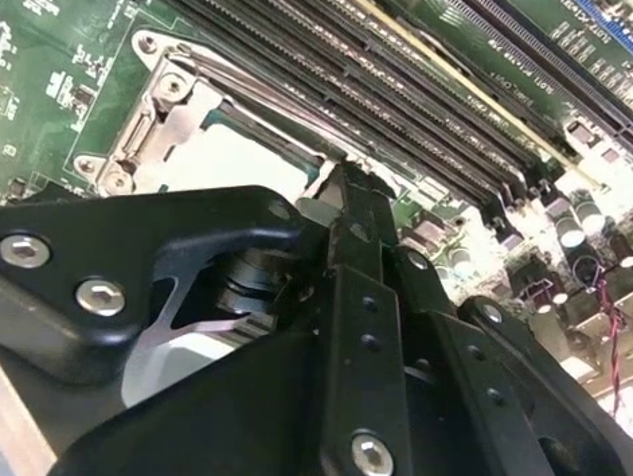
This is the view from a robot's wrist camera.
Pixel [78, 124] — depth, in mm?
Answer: 181 millimetres
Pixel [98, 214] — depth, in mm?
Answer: 83 millimetres
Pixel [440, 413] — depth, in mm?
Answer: 84 millimetres
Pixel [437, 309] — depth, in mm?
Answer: 108 millimetres
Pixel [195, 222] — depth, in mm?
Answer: 94 millimetres
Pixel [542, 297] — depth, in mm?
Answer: 217 millimetres
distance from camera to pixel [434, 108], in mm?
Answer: 169 millimetres
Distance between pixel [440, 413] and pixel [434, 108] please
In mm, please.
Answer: 111 millimetres
